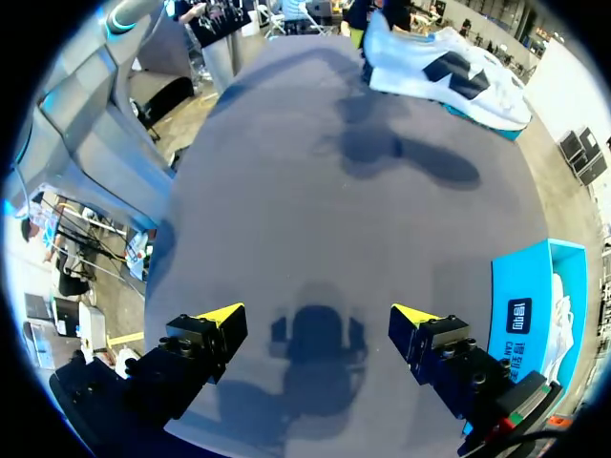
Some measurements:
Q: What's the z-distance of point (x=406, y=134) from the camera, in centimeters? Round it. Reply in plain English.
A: The estimated depth of point (x=406, y=134) from the camera is 35 centimeters.
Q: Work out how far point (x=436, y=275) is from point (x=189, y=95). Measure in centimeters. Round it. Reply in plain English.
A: Going straight from point (x=436, y=275) to point (x=189, y=95) covers 289 centimeters.
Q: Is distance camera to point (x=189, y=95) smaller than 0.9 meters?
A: No.
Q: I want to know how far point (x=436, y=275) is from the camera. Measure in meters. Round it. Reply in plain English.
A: The estimated depth of point (x=436, y=275) from the camera is 0.27 meters.
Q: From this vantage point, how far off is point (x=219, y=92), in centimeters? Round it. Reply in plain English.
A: Point (x=219, y=92) appears at a camera distance of 115 centimeters.
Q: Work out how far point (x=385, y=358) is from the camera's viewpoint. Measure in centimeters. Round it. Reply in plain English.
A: The range from the camera to point (x=385, y=358) is 24 centimeters.
